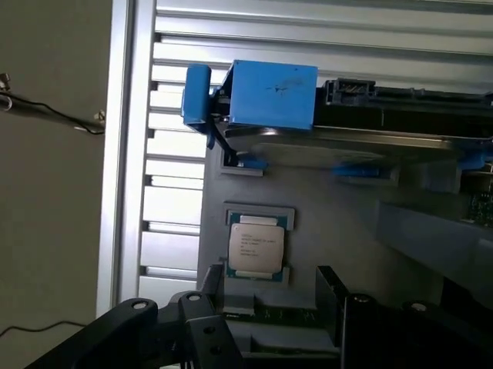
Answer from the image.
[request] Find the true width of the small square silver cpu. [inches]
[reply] 1.6
